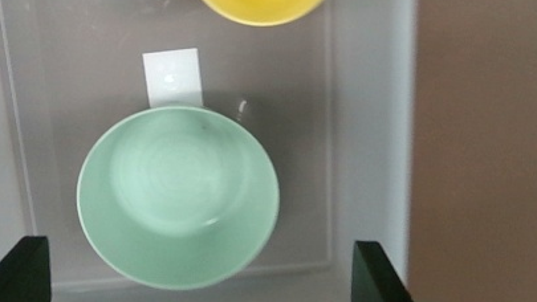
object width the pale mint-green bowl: 122mm.
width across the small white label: 35mm.
